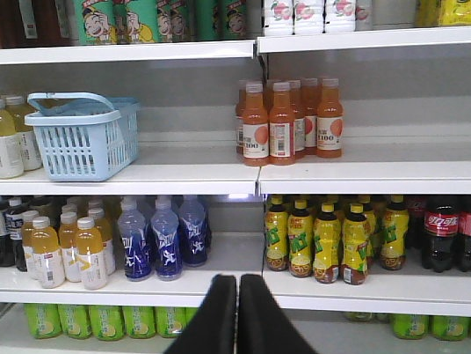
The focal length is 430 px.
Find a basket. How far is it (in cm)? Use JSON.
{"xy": [85, 136], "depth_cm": 95.3}
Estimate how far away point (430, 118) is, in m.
1.196
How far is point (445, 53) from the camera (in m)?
1.143
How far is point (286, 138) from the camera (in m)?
1.042
